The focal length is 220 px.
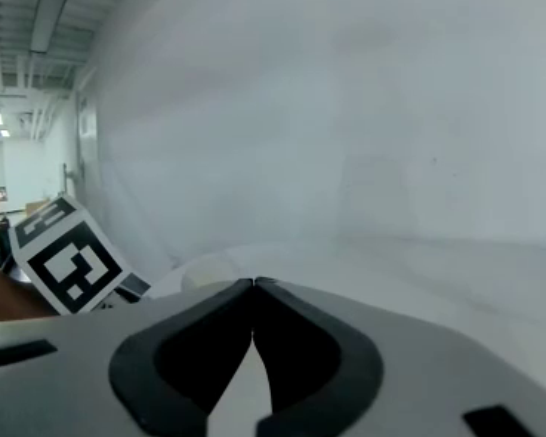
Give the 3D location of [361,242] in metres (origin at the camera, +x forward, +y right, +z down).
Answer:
(0.606, 0.239, 0.069)

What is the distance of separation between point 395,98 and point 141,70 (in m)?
1.482

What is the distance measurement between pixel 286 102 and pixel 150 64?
1040 mm

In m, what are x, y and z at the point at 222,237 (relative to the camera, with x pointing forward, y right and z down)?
(0.953, -0.212, 0.085)

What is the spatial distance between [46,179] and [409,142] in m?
6.584

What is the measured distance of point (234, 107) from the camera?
76.7 centimetres

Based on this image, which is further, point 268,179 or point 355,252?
point 268,179

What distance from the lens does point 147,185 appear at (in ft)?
4.087

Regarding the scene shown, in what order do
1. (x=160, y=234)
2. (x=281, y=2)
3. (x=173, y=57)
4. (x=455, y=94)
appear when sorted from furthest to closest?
(x=160, y=234) > (x=173, y=57) > (x=281, y=2) > (x=455, y=94)

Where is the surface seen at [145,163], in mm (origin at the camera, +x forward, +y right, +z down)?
(1217, -781, -308)

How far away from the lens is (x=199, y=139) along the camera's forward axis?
0.910 metres

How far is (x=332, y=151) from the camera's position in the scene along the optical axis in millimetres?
622

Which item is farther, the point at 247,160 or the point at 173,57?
the point at 173,57

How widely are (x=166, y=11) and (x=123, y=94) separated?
714 mm

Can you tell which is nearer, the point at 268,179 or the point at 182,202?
the point at 268,179

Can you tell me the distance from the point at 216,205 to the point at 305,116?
0.520 meters

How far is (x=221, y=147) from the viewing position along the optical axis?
848 mm

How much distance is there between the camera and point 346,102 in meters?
0.559

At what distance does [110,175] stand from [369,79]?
78.23 inches

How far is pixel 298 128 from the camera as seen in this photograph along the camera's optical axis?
2.153 feet

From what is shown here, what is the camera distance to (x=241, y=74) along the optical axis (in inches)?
28.07

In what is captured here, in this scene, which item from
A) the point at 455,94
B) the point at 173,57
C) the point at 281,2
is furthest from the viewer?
the point at 173,57

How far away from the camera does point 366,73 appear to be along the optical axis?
506mm
